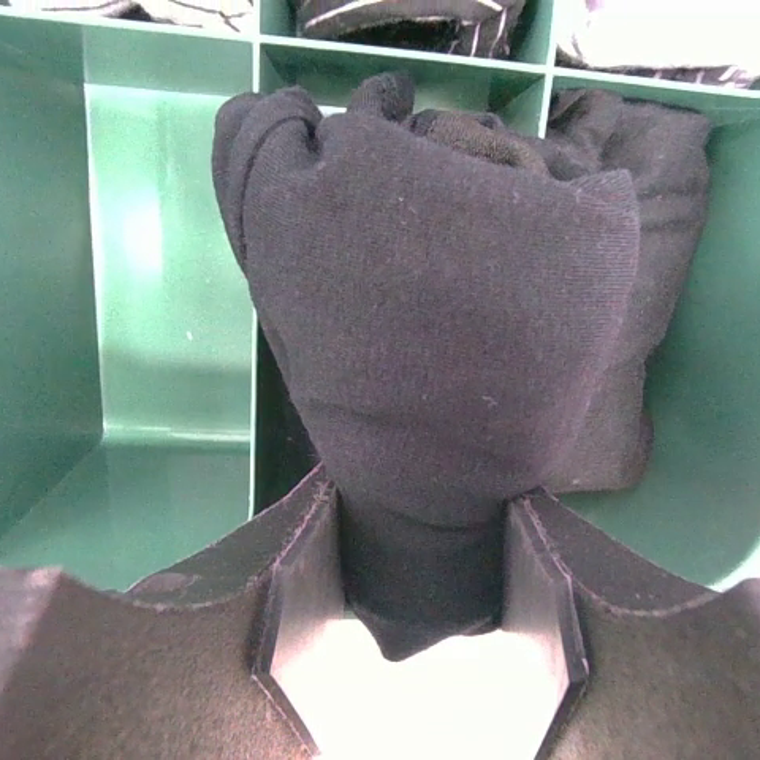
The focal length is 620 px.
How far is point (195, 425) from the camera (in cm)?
24.8
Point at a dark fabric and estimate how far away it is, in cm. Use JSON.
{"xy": [439, 292], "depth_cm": 8.9}
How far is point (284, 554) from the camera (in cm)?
8.5
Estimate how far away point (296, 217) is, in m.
0.089
